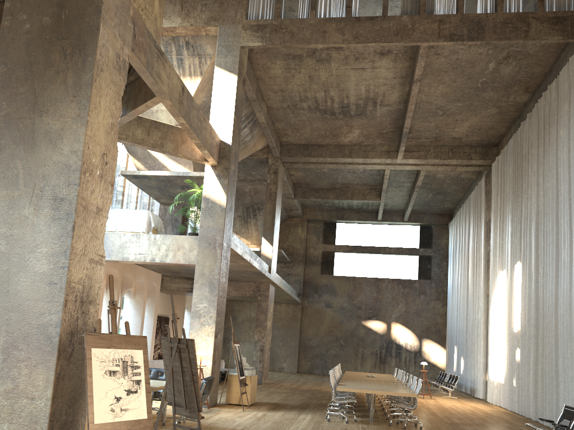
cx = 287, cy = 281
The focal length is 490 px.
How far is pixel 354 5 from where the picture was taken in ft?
40.2

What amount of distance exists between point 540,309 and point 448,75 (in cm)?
692

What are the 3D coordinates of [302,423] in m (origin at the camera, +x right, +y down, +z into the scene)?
(0.31, 2.86, 9.90)

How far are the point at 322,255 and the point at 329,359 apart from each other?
5914mm

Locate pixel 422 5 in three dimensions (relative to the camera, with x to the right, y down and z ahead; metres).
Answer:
(3.22, -6.53, 11.66)

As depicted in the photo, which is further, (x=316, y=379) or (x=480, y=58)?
(x=316, y=379)

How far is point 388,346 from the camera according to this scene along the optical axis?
27051 millimetres

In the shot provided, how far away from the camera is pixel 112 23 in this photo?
200 inches

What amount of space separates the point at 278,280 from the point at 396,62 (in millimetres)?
10238

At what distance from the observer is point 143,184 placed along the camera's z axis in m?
15.3

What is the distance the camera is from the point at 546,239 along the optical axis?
12408mm

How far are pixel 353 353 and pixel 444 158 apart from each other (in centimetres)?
1250

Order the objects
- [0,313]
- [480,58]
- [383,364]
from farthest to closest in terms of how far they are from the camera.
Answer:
[383,364] > [480,58] > [0,313]

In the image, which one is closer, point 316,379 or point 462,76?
point 462,76

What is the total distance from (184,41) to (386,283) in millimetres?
17933

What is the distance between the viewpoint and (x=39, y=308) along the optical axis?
453cm

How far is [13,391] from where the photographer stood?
14.6 ft

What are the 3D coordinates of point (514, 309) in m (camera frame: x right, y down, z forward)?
(6.76, 0.83, 14.62)

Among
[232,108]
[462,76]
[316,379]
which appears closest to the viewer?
[232,108]

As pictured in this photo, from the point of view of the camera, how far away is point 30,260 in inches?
181

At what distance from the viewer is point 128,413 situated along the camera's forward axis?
4.55 meters

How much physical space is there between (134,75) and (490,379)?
14.4 meters

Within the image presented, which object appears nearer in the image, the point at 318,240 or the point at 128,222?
the point at 128,222
